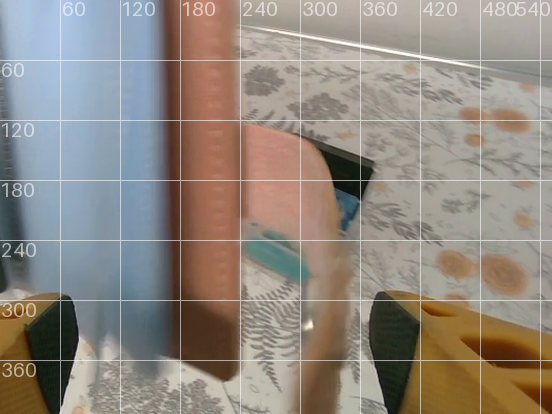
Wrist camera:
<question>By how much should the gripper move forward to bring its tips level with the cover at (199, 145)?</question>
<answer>0.5 centimeters</answer>
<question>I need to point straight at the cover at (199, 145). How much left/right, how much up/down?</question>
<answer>left: 0.5 centimeters; up: 4.0 centimeters</answer>
